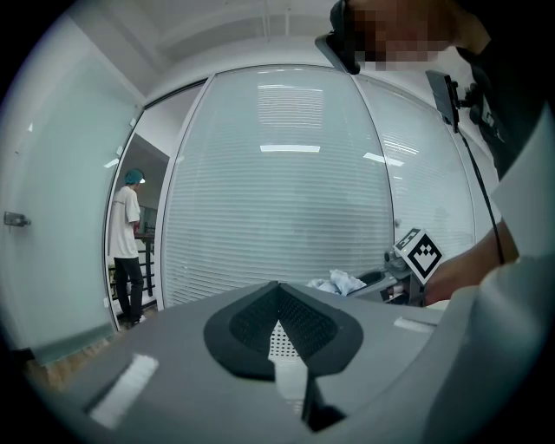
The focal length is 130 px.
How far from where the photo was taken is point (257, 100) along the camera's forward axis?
61.1 cm

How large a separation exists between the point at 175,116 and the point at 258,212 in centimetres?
189.3

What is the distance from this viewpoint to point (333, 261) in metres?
0.490

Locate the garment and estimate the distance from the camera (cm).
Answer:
(338, 282), 19.8 cm

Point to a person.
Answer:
[128,247]

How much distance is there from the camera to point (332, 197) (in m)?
0.520

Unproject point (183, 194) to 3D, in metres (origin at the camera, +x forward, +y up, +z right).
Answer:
(0.563, 0.128, -0.466)

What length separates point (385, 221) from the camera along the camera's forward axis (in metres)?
0.493

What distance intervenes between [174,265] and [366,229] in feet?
2.955

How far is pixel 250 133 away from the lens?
1.907 ft

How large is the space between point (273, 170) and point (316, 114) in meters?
0.419

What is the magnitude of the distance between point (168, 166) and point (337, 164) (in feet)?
2.879

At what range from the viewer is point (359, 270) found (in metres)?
0.478

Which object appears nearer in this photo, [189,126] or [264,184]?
[264,184]

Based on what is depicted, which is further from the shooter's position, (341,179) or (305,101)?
(305,101)

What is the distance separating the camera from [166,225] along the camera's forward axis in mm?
547

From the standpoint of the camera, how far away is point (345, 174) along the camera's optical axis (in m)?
0.528

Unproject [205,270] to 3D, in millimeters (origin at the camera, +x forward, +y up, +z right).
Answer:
(516, -221, -319)
